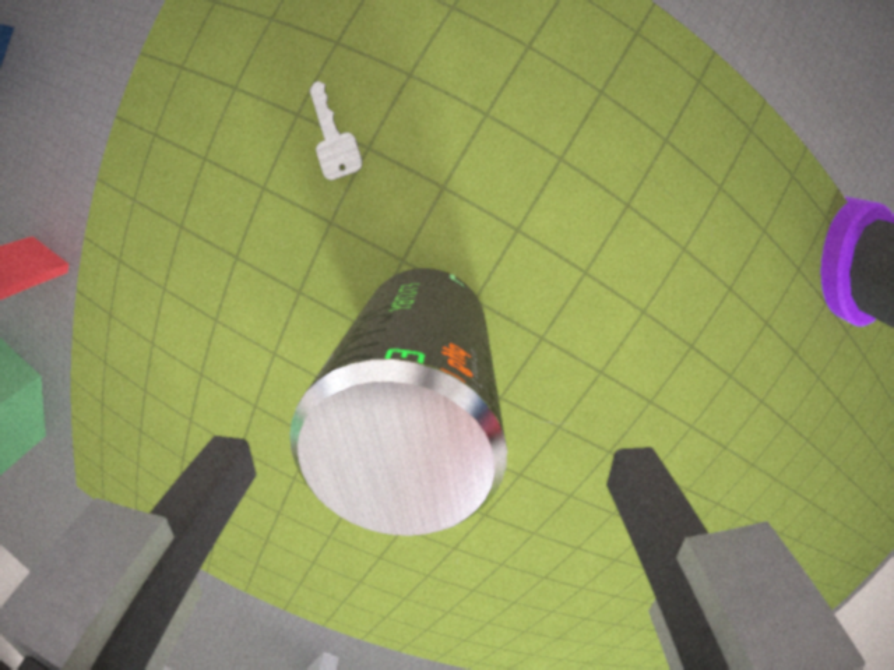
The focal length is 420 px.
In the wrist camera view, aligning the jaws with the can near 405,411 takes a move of 5 mm to the left and 20 mm up.
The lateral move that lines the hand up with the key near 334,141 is 53 mm to the left.
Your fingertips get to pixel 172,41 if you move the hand 159 mm to the left, 184 mm up and 117 mm forward.
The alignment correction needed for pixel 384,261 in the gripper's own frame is 29 mm to the left and 40 mm up.
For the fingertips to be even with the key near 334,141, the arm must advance 116 mm.
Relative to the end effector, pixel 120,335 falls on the left.
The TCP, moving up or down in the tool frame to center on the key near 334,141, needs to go 104 mm up.
